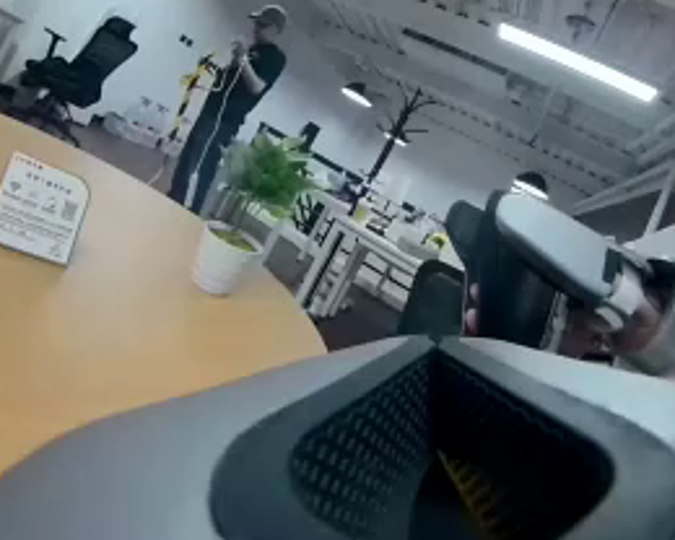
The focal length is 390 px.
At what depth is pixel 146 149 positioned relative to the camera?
4.52m

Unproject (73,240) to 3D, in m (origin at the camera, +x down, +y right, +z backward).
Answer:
(-0.023, -0.368, -0.526)

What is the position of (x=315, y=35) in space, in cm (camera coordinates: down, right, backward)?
(-318.5, -42.1, -480.3)

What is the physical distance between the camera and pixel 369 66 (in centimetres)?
467.4

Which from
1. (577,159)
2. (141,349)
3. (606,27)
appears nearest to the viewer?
(141,349)

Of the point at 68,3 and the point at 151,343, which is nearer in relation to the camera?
the point at 151,343

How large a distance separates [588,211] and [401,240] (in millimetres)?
3694

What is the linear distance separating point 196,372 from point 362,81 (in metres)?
5.04

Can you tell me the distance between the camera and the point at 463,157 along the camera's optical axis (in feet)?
15.72

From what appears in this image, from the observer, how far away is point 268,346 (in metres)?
0.64

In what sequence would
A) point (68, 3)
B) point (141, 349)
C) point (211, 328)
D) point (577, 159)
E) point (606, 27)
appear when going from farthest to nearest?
point (577, 159) → point (68, 3) → point (606, 27) → point (211, 328) → point (141, 349)

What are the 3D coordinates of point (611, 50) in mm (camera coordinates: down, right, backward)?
(-1867, 2448, -2571)

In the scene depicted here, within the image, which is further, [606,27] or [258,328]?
[606,27]

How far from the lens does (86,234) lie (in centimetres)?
64.0

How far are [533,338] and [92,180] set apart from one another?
3.151 feet

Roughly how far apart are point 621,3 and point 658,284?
3168 millimetres

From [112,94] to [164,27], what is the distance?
3.320 feet

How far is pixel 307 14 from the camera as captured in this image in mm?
4727

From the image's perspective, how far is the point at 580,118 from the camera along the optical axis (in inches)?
150.23

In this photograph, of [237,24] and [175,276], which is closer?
[175,276]

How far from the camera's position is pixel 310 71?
4944 mm

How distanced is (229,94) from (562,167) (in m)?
4.04

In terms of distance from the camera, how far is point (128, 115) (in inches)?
172.08
